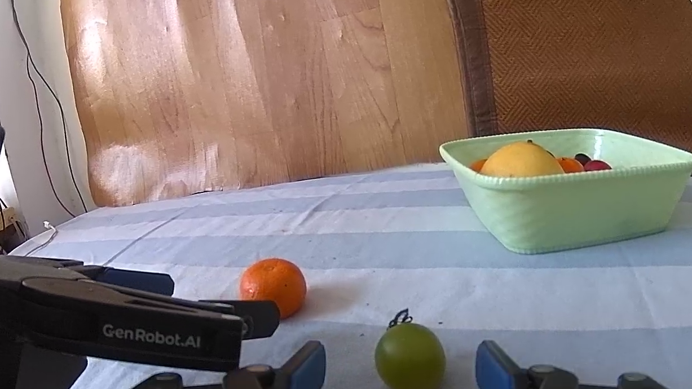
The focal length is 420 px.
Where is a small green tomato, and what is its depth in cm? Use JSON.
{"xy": [410, 361], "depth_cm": 15.7}
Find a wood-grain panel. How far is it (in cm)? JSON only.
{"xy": [251, 58], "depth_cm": 55.0}
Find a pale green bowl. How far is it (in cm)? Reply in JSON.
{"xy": [569, 219], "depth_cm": 24.0}
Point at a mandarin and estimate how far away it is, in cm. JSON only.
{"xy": [273, 286], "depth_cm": 22.3}
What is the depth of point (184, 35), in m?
0.550
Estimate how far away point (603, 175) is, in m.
0.220
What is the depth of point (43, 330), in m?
0.095
